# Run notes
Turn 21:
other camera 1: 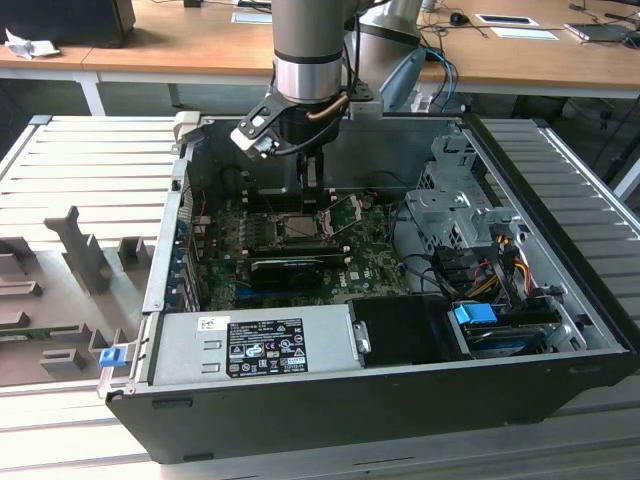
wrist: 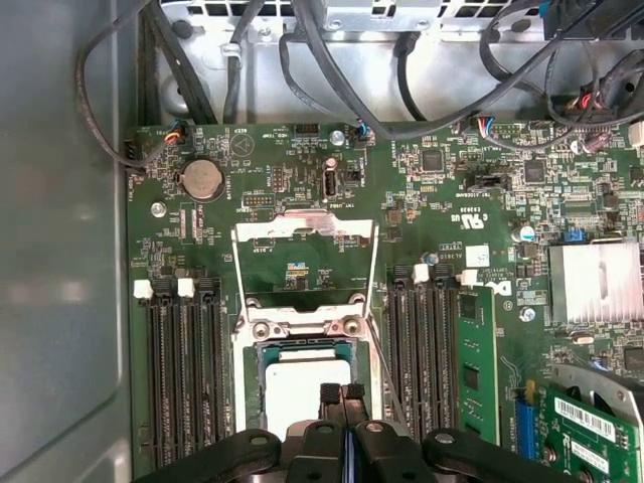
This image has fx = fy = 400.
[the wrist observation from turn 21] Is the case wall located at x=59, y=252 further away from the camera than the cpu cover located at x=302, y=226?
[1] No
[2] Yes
1

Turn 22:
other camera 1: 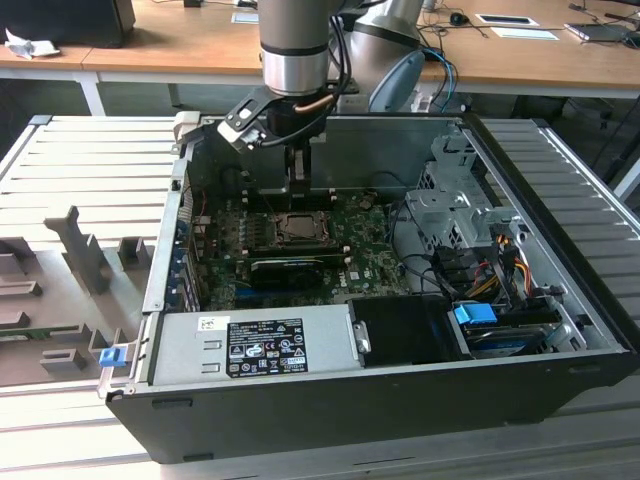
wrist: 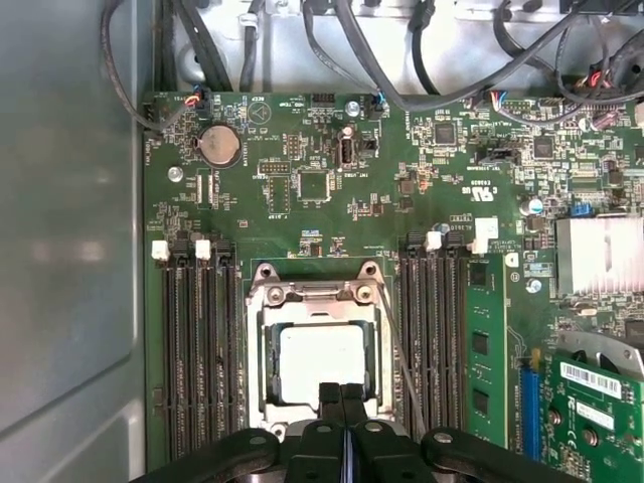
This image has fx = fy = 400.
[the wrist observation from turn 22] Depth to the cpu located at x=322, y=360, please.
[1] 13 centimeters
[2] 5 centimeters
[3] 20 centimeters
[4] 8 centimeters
3

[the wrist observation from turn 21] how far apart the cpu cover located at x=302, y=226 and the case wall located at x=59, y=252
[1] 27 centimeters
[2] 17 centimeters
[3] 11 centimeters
3

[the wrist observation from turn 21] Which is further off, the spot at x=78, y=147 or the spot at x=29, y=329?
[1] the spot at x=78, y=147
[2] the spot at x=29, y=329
1

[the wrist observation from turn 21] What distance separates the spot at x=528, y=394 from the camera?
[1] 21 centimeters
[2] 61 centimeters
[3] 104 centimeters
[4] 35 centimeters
1

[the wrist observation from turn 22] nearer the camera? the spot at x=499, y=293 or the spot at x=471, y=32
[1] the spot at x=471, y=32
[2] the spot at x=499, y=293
2

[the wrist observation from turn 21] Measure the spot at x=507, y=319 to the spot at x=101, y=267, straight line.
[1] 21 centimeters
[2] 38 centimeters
1

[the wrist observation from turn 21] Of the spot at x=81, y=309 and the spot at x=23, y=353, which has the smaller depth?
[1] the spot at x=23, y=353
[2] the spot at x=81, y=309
1

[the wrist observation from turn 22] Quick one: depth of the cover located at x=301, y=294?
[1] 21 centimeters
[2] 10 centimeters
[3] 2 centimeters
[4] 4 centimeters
1

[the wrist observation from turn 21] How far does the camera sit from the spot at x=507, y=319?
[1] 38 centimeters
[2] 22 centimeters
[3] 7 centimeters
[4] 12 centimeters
2

